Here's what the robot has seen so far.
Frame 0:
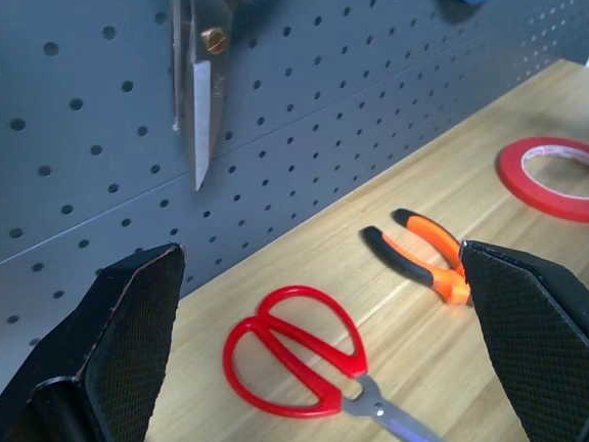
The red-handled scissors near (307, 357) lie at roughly 259 millimeters from the camera.
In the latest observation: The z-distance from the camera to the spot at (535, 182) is 360 millimeters.
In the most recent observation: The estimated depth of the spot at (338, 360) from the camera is 254 millimeters.
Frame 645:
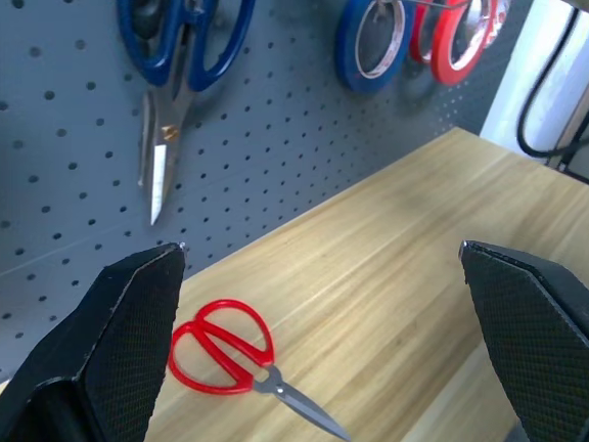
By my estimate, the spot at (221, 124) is 324 millimeters from the camera.
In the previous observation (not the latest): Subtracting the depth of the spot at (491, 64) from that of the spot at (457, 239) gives -90 millimeters.
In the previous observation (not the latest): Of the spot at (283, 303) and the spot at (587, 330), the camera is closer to the spot at (587, 330).
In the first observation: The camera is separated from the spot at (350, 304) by 287 millimeters.
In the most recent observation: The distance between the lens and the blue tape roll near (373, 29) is 387 millimeters.
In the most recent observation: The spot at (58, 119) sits 235 millimeters from the camera.
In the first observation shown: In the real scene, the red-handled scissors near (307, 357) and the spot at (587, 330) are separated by 211 millimeters, point to point.
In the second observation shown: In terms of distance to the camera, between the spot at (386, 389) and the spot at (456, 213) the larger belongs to the spot at (456, 213).
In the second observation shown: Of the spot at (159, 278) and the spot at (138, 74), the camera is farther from the spot at (138, 74).
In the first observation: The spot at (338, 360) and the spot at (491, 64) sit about 345 millimeters from each other.
